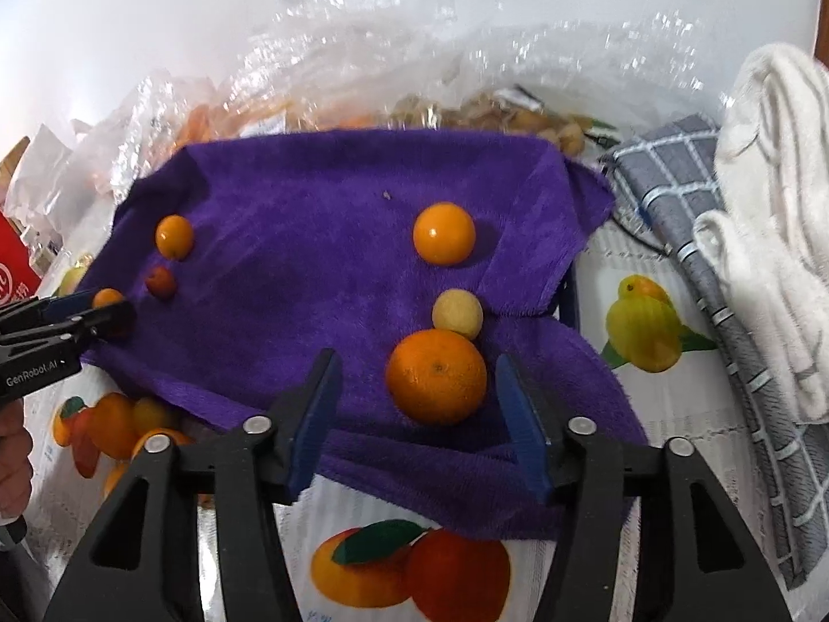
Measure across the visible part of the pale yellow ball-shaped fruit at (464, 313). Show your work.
True size ≈ 2.3 cm
Edges: (434, 303), (483, 320)
Size in the image = √((483 − 434)² + (320 − 303)²) = 52 px
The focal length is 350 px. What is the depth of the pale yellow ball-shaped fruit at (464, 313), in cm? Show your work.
Depth = focal length × true size / size in the image = 350 × 2.3 / 52 = 15.5 cm
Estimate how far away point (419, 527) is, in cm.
11.7
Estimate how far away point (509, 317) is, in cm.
16.7
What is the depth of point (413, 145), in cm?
23.8
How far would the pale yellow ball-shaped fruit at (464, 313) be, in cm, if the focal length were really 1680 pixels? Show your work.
Depth = focal length × true size / size in the image = 1680 × 2.3 / 52 = 74.3 cm
